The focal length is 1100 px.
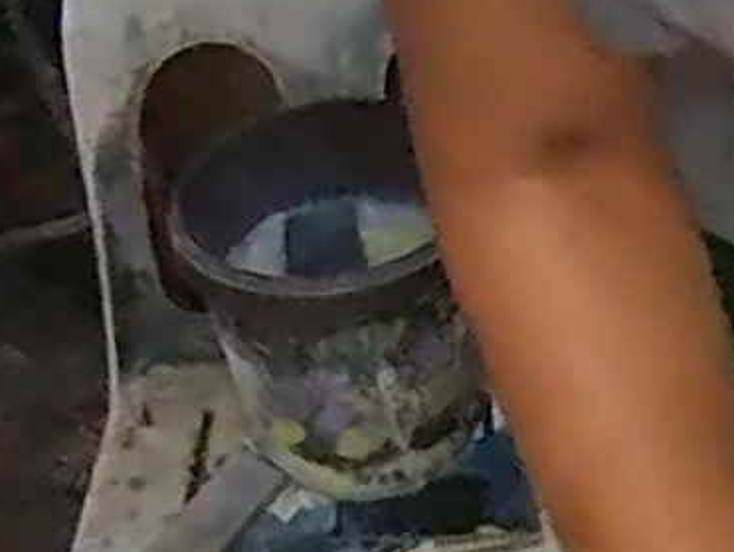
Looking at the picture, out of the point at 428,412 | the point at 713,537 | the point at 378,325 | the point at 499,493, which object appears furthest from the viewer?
the point at 499,493

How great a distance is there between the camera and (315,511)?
0.880 metres

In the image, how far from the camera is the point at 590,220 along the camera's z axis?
364mm

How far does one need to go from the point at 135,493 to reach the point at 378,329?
0.878 feet

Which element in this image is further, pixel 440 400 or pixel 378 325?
pixel 440 400

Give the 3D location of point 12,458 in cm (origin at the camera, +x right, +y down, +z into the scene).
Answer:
(-52.0, 26.9, 167.8)

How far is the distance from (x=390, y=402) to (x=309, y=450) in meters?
0.079

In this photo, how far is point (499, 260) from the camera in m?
0.364

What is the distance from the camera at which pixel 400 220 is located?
902 millimetres

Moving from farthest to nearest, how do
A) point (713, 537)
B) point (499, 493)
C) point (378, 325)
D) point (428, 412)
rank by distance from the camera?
1. point (499, 493)
2. point (428, 412)
3. point (378, 325)
4. point (713, 537)

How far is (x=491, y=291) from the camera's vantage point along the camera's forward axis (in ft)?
1.198

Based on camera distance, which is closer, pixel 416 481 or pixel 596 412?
pixel 596 412

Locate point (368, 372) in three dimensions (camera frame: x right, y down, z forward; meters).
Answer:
(0.002, 0.069, 0.787)

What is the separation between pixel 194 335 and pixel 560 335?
2.331ft

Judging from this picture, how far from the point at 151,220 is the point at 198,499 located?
26.2 centimetres

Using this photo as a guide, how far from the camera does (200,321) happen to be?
104.8cm

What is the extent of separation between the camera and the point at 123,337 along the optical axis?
995 mm

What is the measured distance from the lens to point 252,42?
1.001 m

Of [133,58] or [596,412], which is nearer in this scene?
[596,412]

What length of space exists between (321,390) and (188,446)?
0.605 feet

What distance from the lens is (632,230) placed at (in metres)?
0.368

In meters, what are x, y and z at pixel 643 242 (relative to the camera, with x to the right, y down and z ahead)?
(0.094, -0.011, 0.369)

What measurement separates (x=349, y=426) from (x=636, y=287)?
0.489 metres
